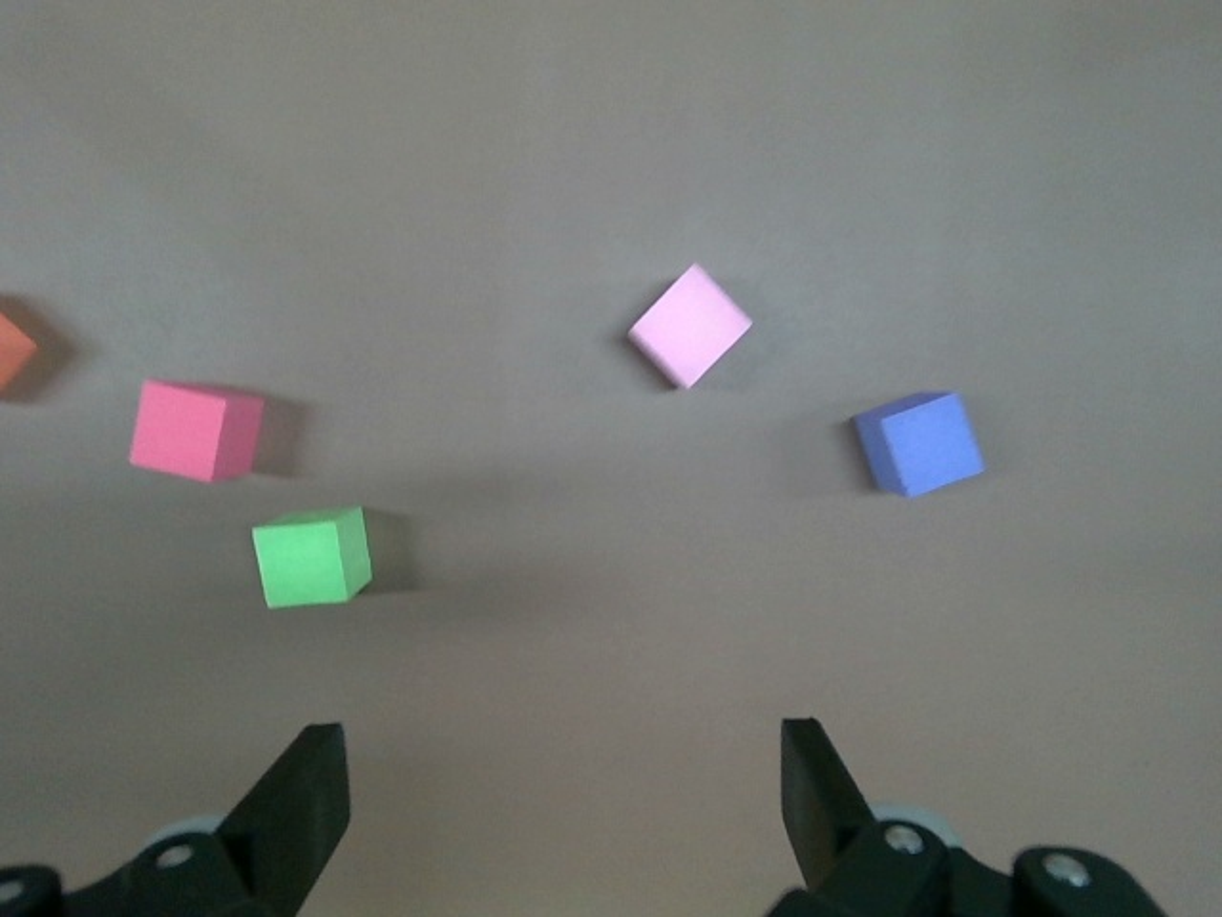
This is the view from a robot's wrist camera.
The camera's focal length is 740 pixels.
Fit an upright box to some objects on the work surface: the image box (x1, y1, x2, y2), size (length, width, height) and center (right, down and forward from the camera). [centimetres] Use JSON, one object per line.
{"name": "light pink cube", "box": [130, 380, 263, 483], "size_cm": [6.9, 6.6, 5.8], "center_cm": [-30.0, -2.4, 54.6]}
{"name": "green cube", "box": [252, 506, 372, 608], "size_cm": [6.7, 6.4, 6.4], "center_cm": [-21.8, 6.9, 55.4]}
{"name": "blue cube", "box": [855, 392, 985, 497], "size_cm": [6.8, 6.8, 6.0], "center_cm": [22.2, -1.5, 54.8]}

